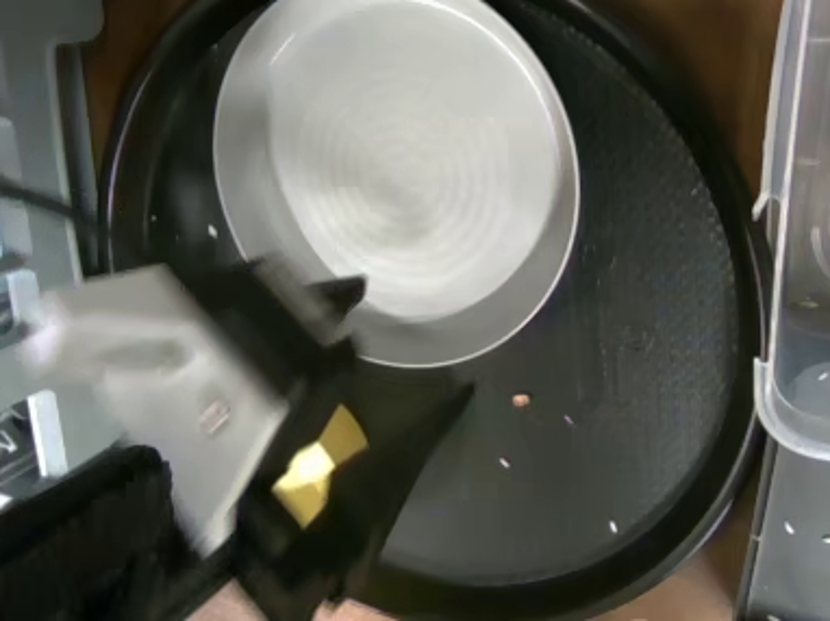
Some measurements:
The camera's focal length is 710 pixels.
- Should the end effector go left or right so it's aligned with the round black tray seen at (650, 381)?
- right
- side-to-side offset of the pale grey-green plate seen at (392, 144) from fingertips
No need to be exact.
- left by 55 millimeters
- How far should the end effector advance along its axis to be level with the round black tray? No need to be exact.
- ~201 millimeters
- How far does the hand need to go straight ahead to be even with the pale grey-green plate? No need to be exact.
- ~257 millimeters
